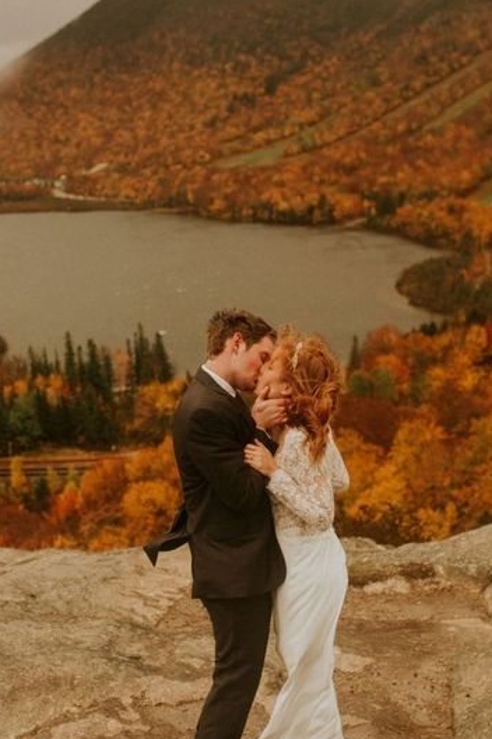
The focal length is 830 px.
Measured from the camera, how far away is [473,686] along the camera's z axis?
8.62 meters

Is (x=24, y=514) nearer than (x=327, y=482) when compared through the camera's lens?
No

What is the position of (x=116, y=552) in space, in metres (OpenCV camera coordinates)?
(-2.18, 3.08, 14.13)

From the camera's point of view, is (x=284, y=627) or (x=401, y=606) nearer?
(x=284, y=627)

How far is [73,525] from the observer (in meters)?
69.6

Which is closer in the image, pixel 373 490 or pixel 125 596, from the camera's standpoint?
pixel 125 596

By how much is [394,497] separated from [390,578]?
43956 mm

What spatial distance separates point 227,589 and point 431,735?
11.5 feet

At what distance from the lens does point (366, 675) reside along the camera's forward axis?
9076 mm

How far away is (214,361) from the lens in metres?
5.57

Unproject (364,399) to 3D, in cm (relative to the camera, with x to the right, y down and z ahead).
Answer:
(1110, 286, 7806)

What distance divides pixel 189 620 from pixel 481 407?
6402 centimetres

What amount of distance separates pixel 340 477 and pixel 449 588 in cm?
633

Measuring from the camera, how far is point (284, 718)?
6002 mm

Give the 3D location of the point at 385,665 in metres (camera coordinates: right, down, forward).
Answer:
(1.55, 3.30, 9.30)

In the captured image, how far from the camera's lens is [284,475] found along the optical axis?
18.0 feet

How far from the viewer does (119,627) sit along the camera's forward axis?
10443 mm

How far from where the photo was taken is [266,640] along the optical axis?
595 centimetres

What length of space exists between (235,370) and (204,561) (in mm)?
1306

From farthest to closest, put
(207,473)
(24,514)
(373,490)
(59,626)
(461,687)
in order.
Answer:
(24,514) → (373,490) → (59,626) → (461,687) → (207,473)

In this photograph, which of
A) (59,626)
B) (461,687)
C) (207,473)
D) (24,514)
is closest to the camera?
(207,473)

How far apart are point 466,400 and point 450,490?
19641 millimetres

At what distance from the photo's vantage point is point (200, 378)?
559 centimetres
